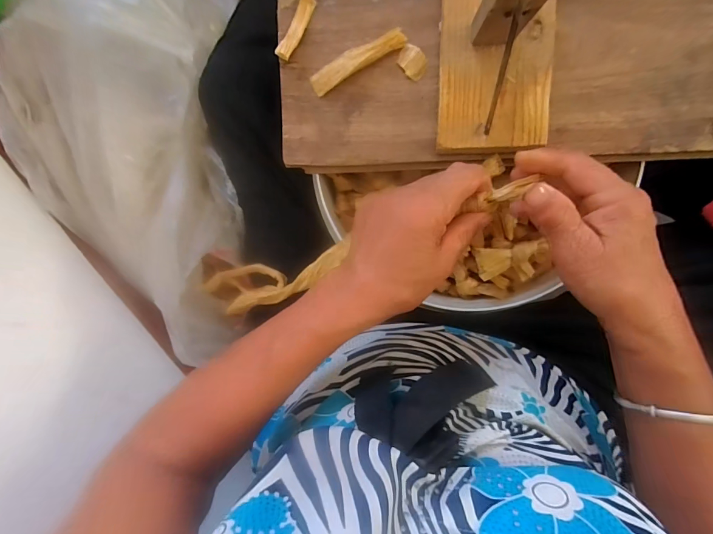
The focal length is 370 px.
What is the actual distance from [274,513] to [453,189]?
0.676ft

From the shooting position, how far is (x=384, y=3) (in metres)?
0.33

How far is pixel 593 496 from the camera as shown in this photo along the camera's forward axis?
0.657 ft

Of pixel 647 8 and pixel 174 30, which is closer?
pixel 647 8

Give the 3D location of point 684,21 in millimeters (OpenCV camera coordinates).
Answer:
(263, -198, 300)

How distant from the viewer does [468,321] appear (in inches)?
14.83

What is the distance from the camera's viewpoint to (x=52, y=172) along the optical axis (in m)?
0.49

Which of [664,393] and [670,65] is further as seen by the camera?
[670,65]

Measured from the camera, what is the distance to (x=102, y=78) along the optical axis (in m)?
0.35

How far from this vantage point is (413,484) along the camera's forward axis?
0.20 meters

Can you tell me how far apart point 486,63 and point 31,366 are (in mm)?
504

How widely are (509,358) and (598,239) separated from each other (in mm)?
126

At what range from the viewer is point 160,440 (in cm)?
24.0

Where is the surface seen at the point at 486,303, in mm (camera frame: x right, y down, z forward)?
(130, 36, 376)

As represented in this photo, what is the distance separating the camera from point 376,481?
182mm

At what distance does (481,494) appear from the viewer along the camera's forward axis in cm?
19.5

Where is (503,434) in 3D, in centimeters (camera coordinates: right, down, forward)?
(9.8, 11.2, 25.0)

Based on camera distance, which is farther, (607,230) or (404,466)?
(607,230)

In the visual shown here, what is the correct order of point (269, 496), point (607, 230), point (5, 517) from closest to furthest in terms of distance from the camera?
point (269, 496) < point (607, 230) < point (5, 517)

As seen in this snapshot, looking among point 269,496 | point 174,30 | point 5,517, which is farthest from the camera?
point 174,30

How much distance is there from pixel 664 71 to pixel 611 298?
22.0 centimetres

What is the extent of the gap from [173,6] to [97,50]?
87mm

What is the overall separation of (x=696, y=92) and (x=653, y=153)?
0.180 feet
